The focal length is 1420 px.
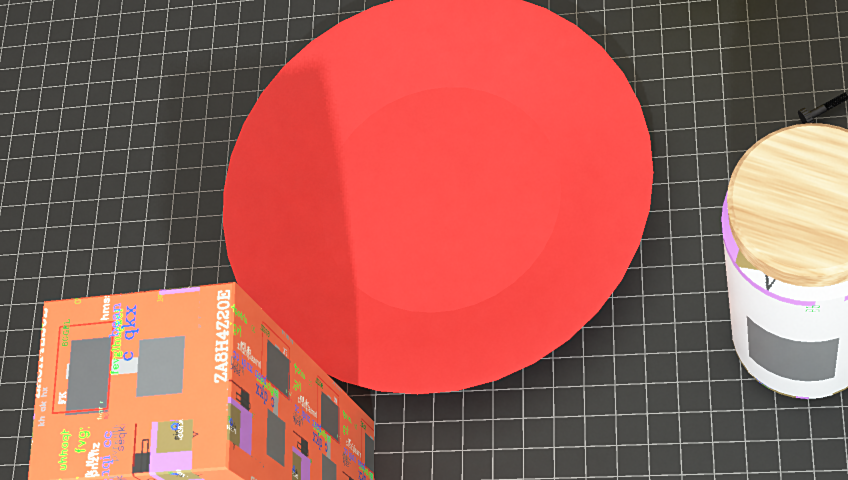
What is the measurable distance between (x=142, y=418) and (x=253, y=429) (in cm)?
3.9

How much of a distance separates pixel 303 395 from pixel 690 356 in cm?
18.6

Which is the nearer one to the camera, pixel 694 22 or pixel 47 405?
pixel 47 405

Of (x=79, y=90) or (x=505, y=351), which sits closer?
(x=505, y=351)

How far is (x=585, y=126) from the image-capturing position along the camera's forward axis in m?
0.68

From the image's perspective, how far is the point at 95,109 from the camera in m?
0.76

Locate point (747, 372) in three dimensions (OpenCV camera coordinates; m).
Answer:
(0.143, 0.058, 0.628)

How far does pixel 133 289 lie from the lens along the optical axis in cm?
71.4

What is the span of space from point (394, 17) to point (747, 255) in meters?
0.28

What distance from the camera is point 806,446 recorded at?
2.002ft

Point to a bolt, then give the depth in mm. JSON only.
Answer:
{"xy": [821, 109], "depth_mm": 659}

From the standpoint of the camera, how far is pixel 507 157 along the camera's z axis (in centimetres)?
68.9

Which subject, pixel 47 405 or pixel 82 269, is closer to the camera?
pixel 47 405

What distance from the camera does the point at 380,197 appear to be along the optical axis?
69.7cm

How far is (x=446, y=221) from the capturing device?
0.68 m

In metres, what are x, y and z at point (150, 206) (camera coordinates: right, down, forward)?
(-0.140, -0.017, 0.729)

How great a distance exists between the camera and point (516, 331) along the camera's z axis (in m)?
0.64

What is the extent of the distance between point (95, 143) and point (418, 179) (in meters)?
0.18
